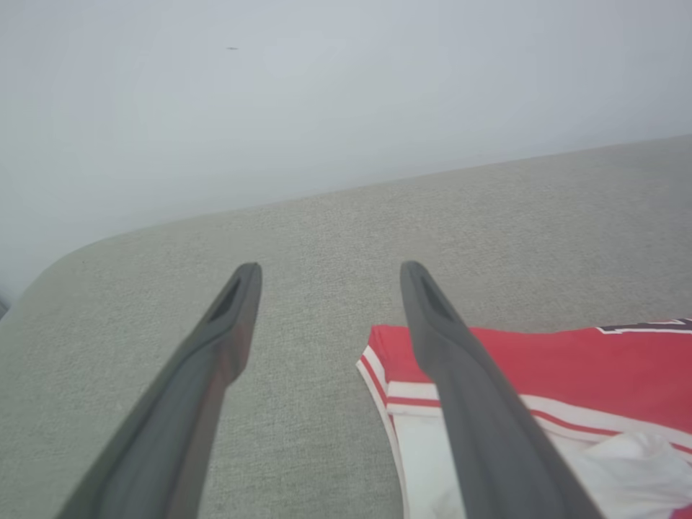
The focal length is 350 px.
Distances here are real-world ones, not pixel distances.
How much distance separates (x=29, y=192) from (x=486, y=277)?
729 mm

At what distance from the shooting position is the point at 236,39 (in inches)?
18.57

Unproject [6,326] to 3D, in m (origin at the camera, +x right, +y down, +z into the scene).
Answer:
(-0.357, 0.071, 0.357)

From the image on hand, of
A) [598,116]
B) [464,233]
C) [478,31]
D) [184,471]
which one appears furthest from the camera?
[598,116]

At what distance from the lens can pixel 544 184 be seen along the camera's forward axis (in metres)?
0.396

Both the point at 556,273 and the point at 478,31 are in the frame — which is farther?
the point at 478,31

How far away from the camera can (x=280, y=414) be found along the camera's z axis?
23.0cm

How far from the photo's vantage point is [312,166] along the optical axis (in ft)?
1.960

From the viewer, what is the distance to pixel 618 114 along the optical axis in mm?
596

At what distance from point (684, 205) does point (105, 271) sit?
2.001ft

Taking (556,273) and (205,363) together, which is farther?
(556,273)

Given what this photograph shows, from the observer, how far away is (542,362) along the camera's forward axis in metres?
0.227

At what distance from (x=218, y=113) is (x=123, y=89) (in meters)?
0.136

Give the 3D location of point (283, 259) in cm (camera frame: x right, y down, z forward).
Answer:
(-6.1, 0.0, 35.2)

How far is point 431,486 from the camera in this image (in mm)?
187

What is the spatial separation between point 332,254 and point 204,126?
0.349 m

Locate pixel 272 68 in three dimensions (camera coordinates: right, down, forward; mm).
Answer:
(-105, -277, 498)

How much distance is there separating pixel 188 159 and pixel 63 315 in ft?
1.038

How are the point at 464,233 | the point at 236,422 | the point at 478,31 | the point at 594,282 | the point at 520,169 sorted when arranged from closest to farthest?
1. the point at 236,422
2. the point at 594,282
3. the point at 464,233
4. the point at 520,169
5. the point at 478,31

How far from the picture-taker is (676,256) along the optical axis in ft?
0.926

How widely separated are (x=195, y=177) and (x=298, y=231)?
303mm

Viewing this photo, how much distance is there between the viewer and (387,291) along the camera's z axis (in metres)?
0.296

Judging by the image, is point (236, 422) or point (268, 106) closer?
point (236, 422)
